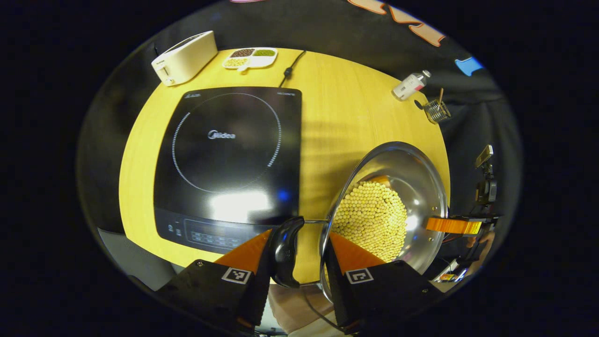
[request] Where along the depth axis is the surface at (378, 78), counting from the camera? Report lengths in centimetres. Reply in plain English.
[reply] I'd say 39.8 centimeters.
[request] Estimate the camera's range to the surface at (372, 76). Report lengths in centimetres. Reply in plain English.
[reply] I'd estimate 39.4 centimeters.
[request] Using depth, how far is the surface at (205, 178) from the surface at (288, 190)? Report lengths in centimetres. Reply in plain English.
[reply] I get 13.7 centimeters.
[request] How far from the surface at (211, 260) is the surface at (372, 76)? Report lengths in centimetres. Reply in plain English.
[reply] About 76.6 centimeters.
